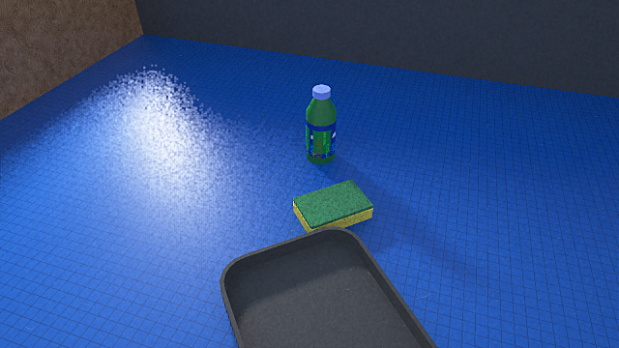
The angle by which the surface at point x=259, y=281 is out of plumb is 90 degrees.
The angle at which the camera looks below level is 40 degrees.
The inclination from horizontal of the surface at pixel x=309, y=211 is 1 degree.
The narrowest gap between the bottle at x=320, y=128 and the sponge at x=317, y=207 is 87 millimeters.
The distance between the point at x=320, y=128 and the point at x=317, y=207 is 154 millimeters.
